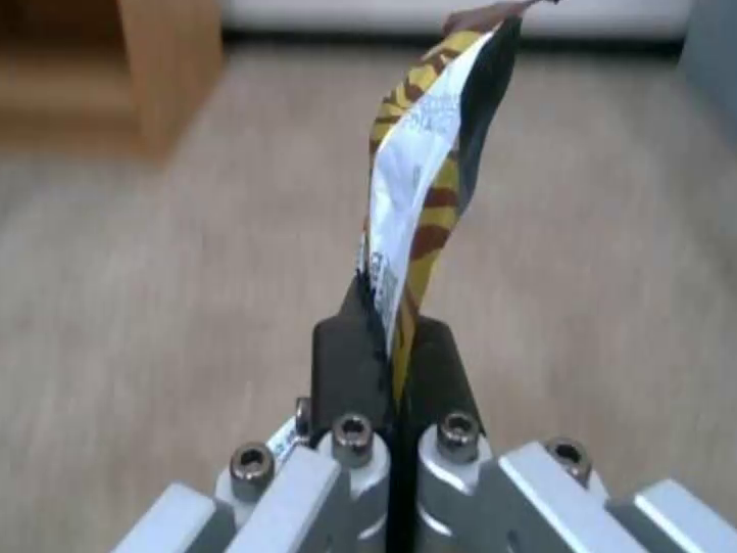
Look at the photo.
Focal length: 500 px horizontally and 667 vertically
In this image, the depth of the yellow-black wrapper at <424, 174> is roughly 110 millimetres.
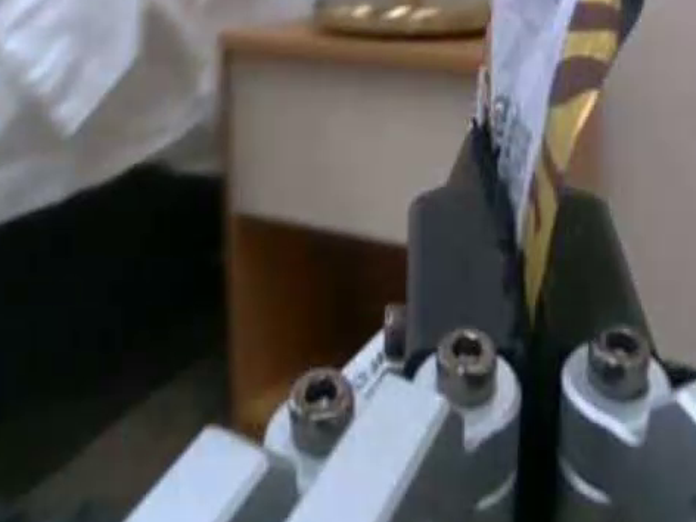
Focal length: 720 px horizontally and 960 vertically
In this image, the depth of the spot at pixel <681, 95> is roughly 970 millimetres.
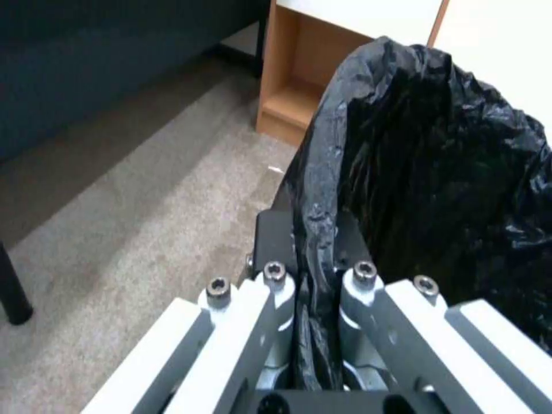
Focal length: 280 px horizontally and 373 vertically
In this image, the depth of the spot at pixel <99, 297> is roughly 438 millimetres.
